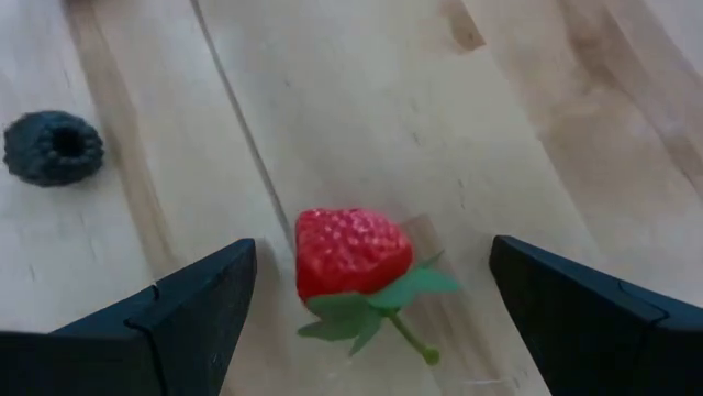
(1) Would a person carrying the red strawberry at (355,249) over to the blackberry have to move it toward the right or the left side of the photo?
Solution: Left.
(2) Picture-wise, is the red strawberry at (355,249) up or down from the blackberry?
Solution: Down.
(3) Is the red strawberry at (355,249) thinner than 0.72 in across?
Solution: No.
